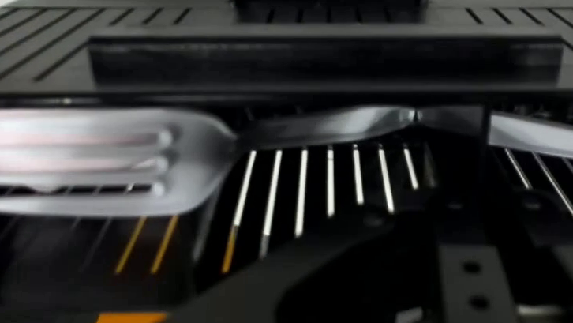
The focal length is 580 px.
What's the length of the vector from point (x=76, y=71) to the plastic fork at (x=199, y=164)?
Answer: It's about 4.1 cm.
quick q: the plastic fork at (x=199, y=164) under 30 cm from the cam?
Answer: Yes
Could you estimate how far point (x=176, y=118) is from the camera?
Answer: Roughly 14.3 cm from the viewpoint.
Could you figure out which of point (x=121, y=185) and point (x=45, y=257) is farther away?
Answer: Point (x=45, y=257) lies farther out.
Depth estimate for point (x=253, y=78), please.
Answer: The camera is 14.6 cm from point (x=253, y=78).
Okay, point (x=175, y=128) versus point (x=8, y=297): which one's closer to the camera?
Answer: Looks like point (x=175, y=128).
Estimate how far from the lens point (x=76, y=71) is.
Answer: Depth: 15.5 cm.
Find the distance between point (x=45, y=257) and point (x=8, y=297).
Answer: Roughly 1.4 cm in a straight line.
